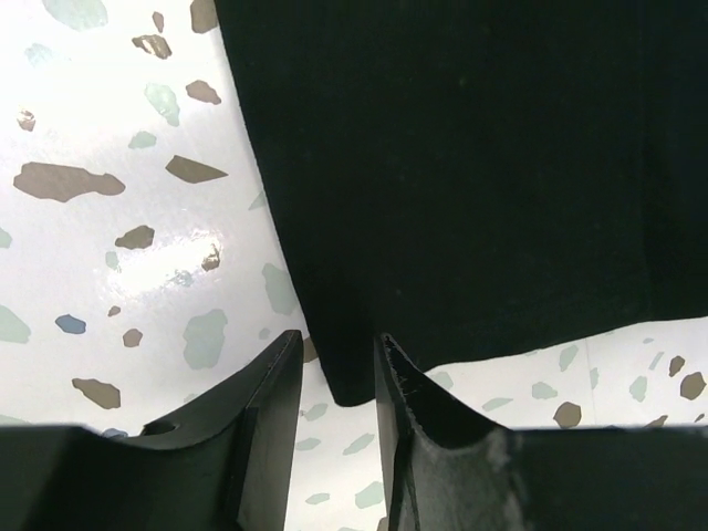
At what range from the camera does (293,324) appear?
0.554 feet

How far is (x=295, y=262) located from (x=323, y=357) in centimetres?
4.2

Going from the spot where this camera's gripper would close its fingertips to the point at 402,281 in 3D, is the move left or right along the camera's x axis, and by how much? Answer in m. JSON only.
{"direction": "right", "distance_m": 0.024}

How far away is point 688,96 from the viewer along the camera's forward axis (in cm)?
15.5

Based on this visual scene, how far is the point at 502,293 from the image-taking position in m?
0.173

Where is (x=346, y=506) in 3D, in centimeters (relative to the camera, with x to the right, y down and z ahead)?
(-0.7, 11.9, 21.4)

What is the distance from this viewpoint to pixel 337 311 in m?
0.166

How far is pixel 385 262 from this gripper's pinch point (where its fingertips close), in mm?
34

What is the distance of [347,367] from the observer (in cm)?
17.7

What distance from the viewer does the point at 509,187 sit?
0.514 feet

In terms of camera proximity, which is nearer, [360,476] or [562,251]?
[562,251]

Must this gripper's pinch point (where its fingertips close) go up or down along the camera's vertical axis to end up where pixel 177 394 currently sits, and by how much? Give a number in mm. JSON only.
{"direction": "down", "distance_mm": 26}

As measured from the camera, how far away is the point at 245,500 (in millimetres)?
70

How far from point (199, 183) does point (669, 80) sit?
0.168 m

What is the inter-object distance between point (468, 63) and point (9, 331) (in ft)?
0.596

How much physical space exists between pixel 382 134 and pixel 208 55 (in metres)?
0.058

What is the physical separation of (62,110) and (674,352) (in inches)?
10.76

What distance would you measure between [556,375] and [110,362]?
0.194 metres

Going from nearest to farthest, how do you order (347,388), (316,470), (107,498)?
(107,498) < (347,388) < (316,470)

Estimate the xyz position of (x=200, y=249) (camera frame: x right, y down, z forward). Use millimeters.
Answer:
(-56, -7, 151)

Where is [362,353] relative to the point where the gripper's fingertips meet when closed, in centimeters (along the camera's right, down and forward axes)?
(0.9, 1.0, 2.7)

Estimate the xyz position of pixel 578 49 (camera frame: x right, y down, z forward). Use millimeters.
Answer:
(72, -73, 141)

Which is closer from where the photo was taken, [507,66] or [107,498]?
[107,498]

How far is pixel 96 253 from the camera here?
0.145 metres

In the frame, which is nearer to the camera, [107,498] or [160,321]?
[107,498]

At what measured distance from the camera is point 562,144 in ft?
0.502

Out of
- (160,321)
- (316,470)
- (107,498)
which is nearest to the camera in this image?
(107,498)
